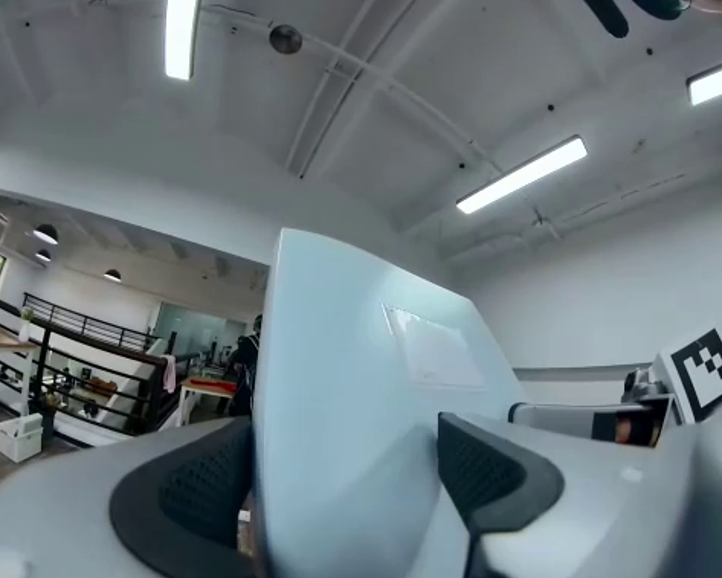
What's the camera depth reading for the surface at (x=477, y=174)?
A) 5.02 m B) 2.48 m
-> B
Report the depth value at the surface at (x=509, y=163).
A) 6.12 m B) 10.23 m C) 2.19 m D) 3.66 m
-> C
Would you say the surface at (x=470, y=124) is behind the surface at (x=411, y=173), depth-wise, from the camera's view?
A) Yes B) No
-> B
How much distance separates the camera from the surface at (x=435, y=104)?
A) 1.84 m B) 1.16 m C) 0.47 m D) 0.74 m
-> A
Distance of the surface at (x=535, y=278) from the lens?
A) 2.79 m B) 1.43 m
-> A
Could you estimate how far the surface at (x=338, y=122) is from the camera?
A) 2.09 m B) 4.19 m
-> A
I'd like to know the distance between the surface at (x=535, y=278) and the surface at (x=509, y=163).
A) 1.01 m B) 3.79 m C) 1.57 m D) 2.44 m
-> C
